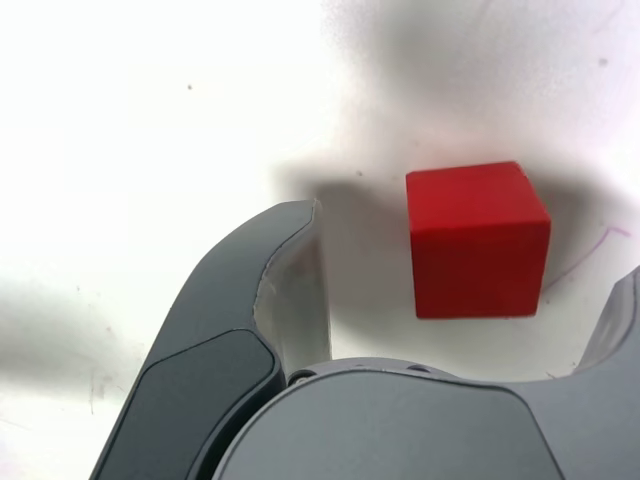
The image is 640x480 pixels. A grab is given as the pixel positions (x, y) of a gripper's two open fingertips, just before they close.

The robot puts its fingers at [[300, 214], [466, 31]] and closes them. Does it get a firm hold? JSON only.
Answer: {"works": false, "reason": "misses"}

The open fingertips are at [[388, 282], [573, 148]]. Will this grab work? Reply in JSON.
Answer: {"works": true}

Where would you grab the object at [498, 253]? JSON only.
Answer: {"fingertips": [[383, 230], [555, 220]]}

